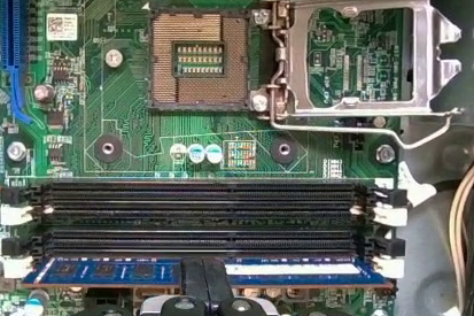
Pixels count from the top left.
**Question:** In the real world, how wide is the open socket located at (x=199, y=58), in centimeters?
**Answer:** Around 4.0 centimeters, I'd say.

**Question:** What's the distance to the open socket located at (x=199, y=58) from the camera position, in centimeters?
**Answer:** The open socket located at (x=199, y=58) sits about 19.1 centimeters away.

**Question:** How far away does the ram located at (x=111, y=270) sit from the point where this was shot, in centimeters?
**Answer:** The camera is 17.6 centimeters from the ram located at (x=111, y=270).

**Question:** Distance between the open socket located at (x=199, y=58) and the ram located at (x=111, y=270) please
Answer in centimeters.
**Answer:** About 9.3 centimeters apart.

